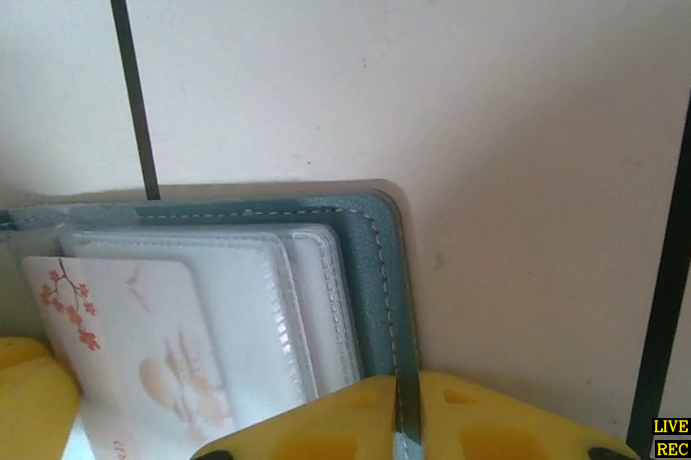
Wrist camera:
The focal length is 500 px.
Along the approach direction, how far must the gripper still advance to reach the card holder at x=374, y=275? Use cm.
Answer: 0.7 centimetres
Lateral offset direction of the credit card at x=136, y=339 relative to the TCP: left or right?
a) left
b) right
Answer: a
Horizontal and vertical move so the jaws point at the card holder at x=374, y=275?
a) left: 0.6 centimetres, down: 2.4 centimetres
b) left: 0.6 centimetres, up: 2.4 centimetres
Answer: b
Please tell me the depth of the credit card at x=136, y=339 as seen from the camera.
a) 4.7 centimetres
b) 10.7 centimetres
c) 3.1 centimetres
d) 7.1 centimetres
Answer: b
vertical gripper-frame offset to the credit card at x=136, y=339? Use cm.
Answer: up: 0.1 centimetres
